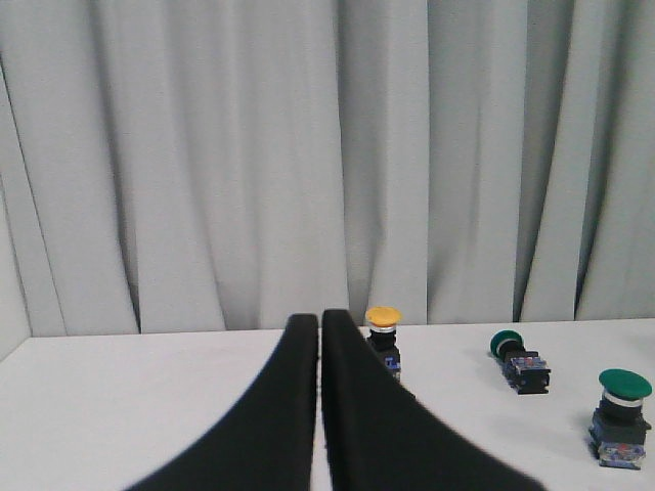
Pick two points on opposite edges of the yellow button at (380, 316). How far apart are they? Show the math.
Actual size ≈ 3.9 cm
Edges: (365, 316), (401, 316)
Size in the image = 401 - 365 = 36 px
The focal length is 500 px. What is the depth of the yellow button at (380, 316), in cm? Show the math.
Depth = focal length · actual size / size in the image = 500 · 3.9 / 36 = 54.2 cm
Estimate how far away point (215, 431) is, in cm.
7.1
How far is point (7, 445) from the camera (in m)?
0.466
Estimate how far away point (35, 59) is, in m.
0.568
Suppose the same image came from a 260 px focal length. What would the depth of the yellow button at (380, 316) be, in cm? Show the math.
Depth = focal length · actual size / size in the image = 260 · 3.9 / 36 = 28.2 cm
